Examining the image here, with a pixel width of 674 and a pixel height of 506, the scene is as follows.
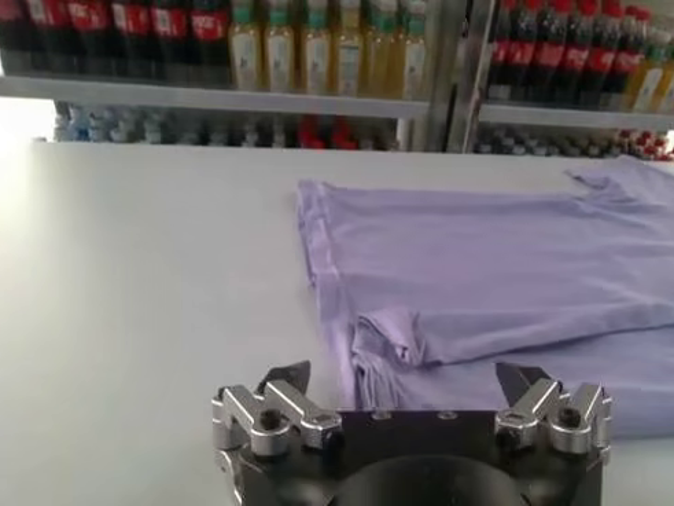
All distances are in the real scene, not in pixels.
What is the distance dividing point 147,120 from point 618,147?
52.03 inches

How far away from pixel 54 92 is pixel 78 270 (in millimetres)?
792

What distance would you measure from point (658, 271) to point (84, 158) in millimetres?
549

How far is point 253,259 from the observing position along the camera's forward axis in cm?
34.9

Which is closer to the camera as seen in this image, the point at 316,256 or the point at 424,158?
the point at 316,256

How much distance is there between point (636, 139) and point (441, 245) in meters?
1.29

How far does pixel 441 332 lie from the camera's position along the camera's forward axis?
0.29 m

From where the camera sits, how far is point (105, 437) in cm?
22.2

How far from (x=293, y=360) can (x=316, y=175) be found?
0.845ft

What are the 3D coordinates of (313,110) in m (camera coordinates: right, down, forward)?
(-0.049, -0.315, 1.019)

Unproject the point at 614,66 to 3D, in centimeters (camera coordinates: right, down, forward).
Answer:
(68.1, -45.7, 105.4)

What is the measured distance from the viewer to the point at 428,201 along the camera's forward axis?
443mm

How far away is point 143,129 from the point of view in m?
1.12

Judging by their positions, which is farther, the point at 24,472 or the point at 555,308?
the point at 555,308

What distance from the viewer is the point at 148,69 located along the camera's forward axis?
3.154ft

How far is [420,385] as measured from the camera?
0.26 m

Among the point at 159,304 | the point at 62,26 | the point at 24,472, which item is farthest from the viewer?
the point at 62,26

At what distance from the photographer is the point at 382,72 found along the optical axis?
3.307ft

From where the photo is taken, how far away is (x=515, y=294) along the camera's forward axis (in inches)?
13.01

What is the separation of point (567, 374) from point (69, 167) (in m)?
0.47

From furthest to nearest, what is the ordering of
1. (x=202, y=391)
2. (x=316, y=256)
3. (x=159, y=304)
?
(x=316, y=256) > (x=159, y=304) > (x=202, y=391)

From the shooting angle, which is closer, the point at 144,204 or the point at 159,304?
the point at 159,304

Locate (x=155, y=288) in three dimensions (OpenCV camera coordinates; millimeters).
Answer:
(-120, 24, 315)
